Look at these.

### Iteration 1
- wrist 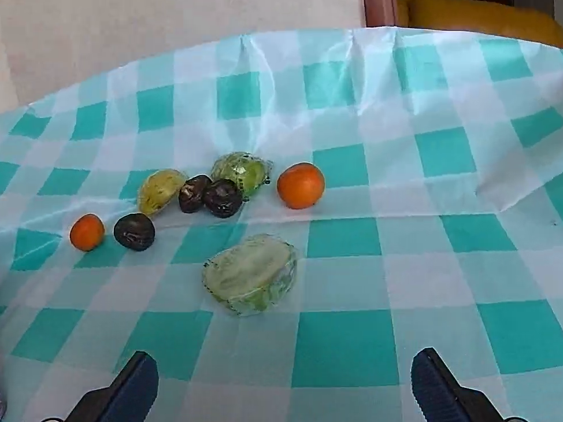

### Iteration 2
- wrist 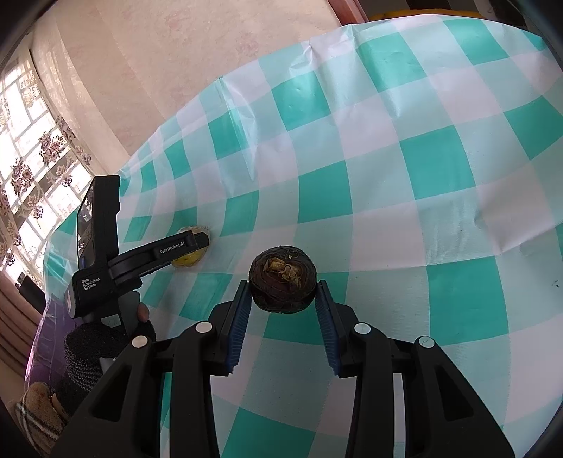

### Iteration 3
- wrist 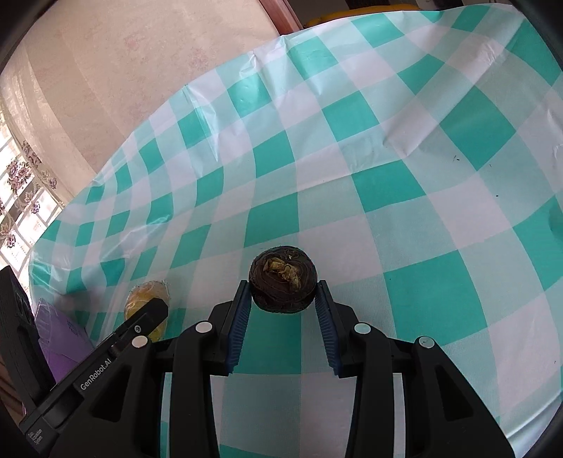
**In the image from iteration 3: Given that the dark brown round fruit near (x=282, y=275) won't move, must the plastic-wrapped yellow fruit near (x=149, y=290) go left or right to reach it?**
right

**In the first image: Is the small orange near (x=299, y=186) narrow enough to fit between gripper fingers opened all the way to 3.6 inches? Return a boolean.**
true

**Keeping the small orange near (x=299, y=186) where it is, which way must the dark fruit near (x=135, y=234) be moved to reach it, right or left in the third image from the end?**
right

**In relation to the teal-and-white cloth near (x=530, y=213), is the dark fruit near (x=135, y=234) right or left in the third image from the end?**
left

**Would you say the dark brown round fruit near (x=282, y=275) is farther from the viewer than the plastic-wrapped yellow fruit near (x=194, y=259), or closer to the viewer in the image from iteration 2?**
closer

